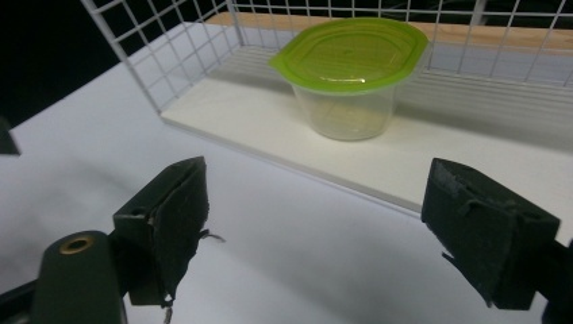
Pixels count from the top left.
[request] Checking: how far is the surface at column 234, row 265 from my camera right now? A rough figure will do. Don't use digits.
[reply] Twenty centimetres
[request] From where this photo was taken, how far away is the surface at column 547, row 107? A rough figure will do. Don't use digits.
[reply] Twenty-two centimetres
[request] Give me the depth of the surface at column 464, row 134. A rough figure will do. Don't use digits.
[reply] Twenty-two centimetres
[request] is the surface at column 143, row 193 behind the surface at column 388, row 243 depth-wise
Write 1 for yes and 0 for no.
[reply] 0
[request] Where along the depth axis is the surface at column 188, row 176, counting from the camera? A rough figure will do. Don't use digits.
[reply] Eight centimetres
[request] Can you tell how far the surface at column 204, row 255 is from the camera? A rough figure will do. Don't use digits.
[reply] Twenty-one centimetres
